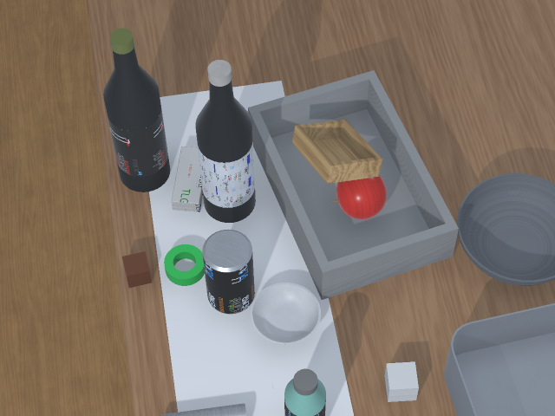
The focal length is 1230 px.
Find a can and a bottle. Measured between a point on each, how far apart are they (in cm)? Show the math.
Can: at (229, 271), depth ≈ 160.7 cm
Bottle: at (135, 119), depth ≈ 167.5 cm
Offset across the image ≈ 24.1 cm
Depth offset = 167.5 − 160.7 = 6.8 cm
Straight-line distance = √(offset across the image² + depth offset²) = √(24.1² + 6.8²) = 25.0 cm
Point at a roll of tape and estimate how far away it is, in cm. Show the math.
Pixel: (184, 254)
Edge pixels: (181, 244), (186, 285)
Size in the image = √((186 − 181)² + (285 − 244)²) = 41 px
Physical size ≈ 6.0 cm
Distance = focal length × physical size ÷ size in the image = 1230 × 6.0 ÷ 41 = 180.0 cm
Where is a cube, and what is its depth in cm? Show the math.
Pixel: (137, 269)
Edge pixels: (133, 254), (140, 284)
Size in the image = √((140 − 133)² + (284 − 254)²) = 31 px
Physical size ≈ 4.3 cm
Distance = focal length × physical size ÷ size in the image = 1230 × 4.3 ÷ 31 = 170.6 cm
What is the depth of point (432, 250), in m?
1.715
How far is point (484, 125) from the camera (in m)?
1.883
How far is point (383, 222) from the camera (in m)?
1.784
